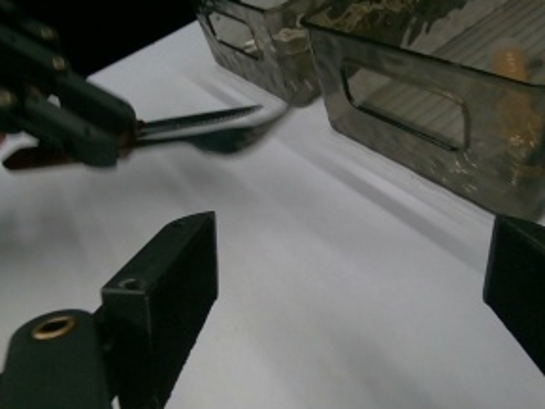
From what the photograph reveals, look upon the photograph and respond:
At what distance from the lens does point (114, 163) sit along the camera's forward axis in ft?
0.67

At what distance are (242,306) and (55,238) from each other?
16.6 cm

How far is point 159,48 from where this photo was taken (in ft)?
1.64

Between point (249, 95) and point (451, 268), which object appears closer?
point (451, 268)

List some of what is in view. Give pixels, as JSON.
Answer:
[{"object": "fork", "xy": [195, 123]}]

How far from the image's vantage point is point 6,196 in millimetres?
362

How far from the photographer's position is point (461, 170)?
0.634 ft

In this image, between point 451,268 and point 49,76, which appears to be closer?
point 451,268

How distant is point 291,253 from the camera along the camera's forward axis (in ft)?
0.72

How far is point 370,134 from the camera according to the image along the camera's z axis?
24.4cm

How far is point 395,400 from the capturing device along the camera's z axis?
0.15 meters

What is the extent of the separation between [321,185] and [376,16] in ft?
0.39

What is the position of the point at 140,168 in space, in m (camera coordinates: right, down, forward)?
(-0.101, -0.028, 0.327)

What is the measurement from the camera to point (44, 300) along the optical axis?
25.7 cm

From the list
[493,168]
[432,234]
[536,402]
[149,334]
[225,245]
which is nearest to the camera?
[149,334]

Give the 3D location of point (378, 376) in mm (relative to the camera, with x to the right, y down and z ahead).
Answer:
(42, 69, 160)

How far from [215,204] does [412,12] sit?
0.19m
